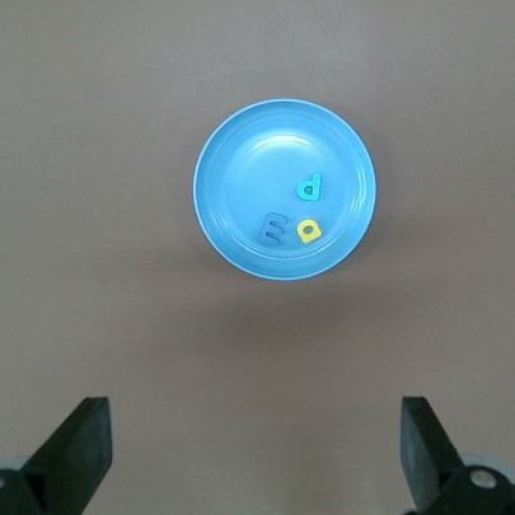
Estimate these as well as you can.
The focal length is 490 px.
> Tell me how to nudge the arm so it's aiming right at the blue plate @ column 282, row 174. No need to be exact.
right: 0 cm; up: 8 cm
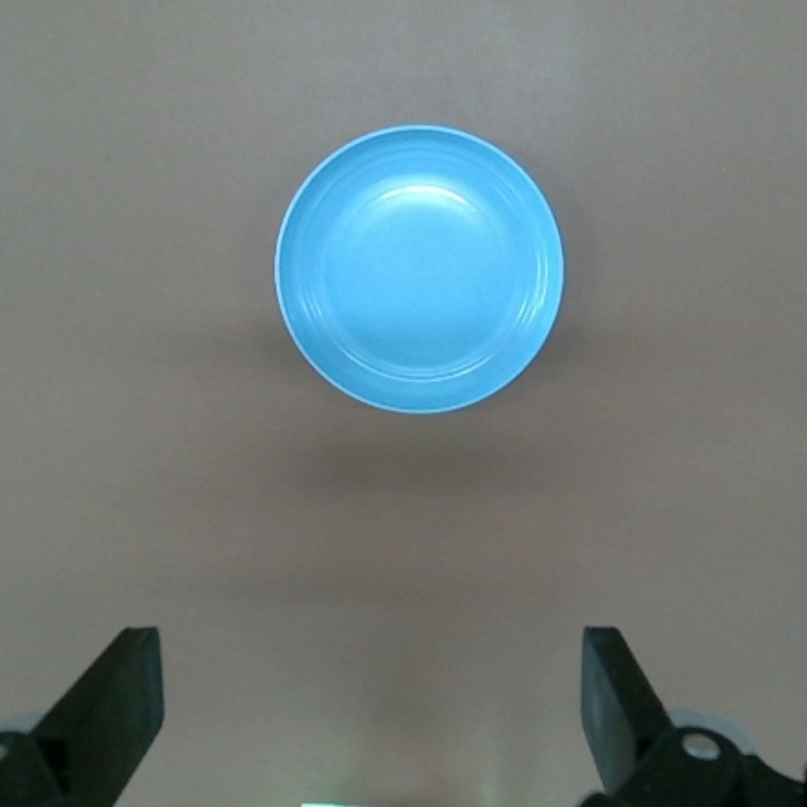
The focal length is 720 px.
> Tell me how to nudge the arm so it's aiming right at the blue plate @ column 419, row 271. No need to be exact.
right: 1 cm; up: 10 cm
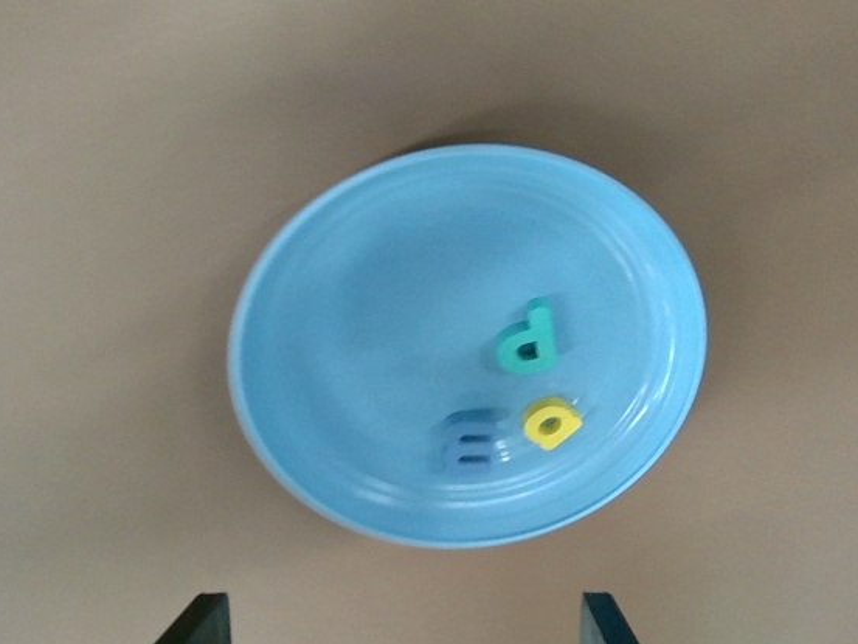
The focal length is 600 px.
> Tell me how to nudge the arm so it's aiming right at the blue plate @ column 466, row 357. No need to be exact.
right: 2 cm; up: 6 cm
